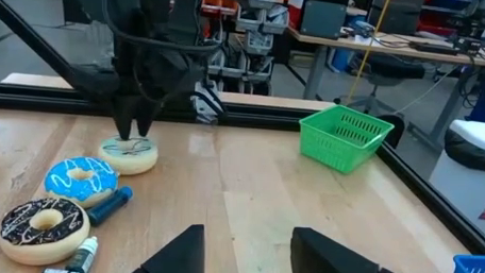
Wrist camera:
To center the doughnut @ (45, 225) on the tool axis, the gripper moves 18 cm left and 11 cm down.
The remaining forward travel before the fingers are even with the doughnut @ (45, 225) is 21 cm.
